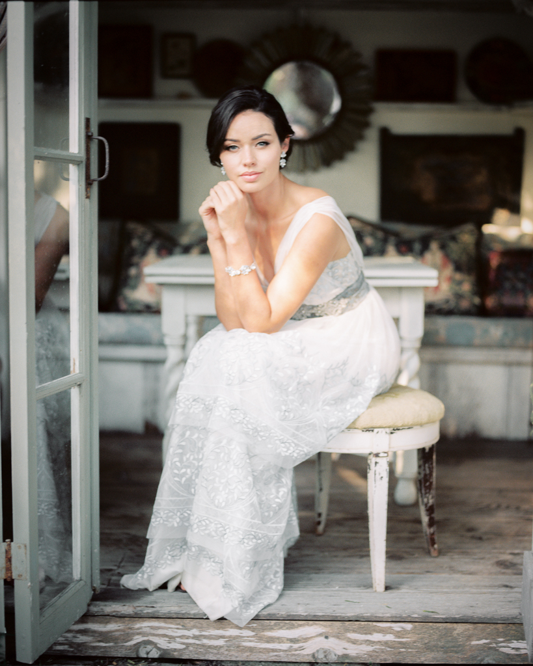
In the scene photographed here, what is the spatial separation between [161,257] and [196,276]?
5.29 ft

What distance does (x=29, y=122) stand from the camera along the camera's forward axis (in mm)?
1574

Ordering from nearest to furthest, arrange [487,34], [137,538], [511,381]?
[137,538] < [511,381] < [487,34]

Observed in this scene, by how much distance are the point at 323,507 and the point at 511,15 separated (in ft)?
11.8

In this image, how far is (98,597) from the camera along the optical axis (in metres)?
1.97

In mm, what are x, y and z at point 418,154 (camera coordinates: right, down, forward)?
(996, -1168, 4535)

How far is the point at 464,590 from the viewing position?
2035 mm

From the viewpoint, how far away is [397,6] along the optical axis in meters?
4.45

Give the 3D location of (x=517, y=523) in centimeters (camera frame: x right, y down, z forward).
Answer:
(93, 71, 258)

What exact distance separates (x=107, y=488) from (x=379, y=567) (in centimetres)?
140

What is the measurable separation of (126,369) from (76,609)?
6.80ft

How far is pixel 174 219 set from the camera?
4.61 meters

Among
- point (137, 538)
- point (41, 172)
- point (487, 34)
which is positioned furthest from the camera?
point (487, 34)

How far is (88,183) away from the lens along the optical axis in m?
1.88

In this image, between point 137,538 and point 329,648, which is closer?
point 329,648

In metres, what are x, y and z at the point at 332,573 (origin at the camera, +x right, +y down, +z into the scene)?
(0.20, 0.75, 2.15)

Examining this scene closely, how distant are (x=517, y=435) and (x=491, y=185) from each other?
5.46 ft

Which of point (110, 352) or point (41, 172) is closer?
point (41, 172)

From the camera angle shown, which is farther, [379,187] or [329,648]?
[379,187]

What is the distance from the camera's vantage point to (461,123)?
14.8ft

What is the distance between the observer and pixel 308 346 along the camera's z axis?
2027mm

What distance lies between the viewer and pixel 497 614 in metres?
1.89

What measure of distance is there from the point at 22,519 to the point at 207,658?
0.58 meters
